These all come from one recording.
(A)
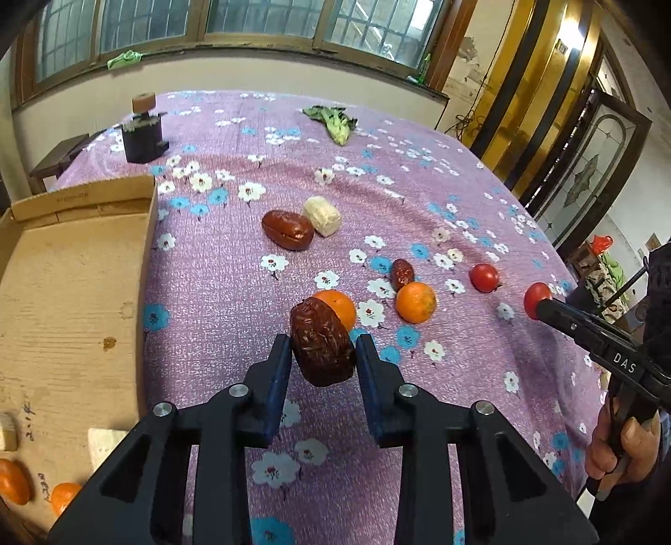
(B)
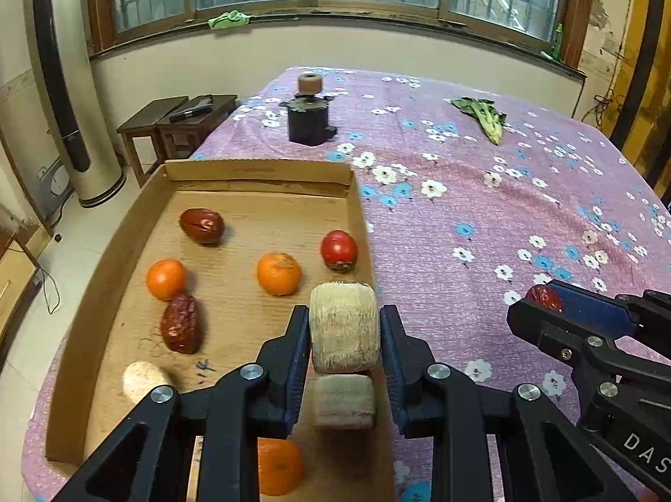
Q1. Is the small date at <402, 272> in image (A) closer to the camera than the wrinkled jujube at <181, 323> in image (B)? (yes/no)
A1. No.

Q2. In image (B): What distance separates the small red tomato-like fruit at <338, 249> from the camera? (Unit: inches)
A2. 9.1in.

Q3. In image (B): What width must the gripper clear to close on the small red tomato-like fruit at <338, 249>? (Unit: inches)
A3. 1.2in.

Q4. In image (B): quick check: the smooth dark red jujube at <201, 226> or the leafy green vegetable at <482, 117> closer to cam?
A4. The smooth dark red jujube.

